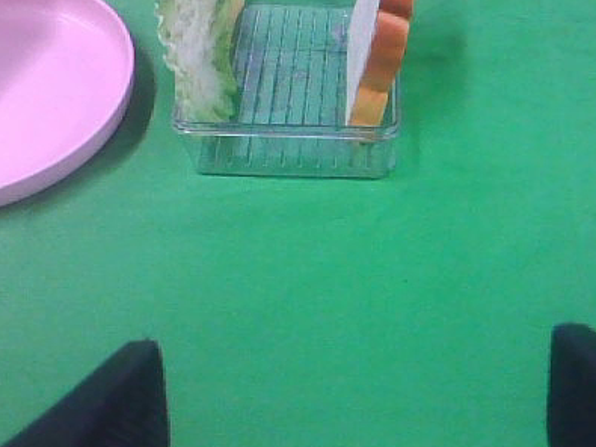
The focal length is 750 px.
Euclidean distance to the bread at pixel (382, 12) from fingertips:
31.7 cm
